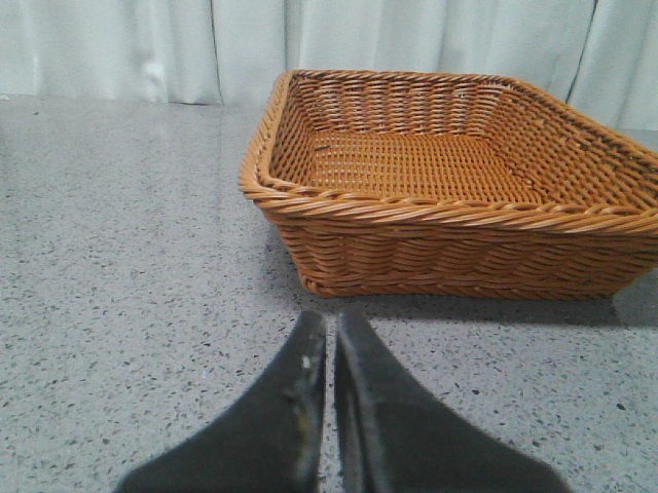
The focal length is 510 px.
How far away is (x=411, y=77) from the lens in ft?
1.667

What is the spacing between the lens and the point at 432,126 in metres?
0.517

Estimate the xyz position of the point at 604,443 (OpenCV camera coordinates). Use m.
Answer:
(0.105, 0.083, 0.195)

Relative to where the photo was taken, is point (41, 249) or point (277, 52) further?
point (277, 52)

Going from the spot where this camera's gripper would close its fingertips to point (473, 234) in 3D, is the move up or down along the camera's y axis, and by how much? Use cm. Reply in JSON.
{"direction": "up", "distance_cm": 2.9}

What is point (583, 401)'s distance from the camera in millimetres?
214

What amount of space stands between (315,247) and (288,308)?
0.042 metres

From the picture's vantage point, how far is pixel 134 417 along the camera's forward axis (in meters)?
0.194

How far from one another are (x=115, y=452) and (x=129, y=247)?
0.152 m

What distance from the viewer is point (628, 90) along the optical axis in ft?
2.076

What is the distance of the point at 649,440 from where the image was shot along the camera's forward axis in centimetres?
19.8

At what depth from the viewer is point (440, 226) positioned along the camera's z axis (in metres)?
0.217

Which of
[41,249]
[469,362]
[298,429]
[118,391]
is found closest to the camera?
[298,429]

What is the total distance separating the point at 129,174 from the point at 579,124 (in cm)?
35.3

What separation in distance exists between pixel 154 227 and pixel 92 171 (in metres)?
0.124

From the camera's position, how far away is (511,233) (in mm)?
221

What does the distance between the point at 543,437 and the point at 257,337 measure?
0.416 feet

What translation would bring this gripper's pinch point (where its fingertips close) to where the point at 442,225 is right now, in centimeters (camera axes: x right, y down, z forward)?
(4.9, -3.3, 10.0)

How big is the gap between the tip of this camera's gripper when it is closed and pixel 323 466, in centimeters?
8.2

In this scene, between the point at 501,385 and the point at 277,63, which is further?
the point at 277,63

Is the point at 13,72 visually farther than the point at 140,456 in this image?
Yes

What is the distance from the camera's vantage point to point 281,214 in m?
0.218

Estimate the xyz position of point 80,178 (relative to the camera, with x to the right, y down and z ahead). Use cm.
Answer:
(-19.5, -3.8, 40.1)

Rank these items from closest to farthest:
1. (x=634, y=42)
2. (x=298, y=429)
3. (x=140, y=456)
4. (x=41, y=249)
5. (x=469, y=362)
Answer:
(x=298, y=429) → (x=140, y=456) → (x=469, y=362) → (x=41, y=249) → (x=634, y=42)

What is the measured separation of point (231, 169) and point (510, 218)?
0.276m

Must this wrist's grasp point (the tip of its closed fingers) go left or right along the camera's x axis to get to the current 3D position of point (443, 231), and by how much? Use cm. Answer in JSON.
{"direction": "right", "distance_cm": 5.0}

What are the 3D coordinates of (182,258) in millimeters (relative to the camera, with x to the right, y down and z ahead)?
(-87, 19, 299)
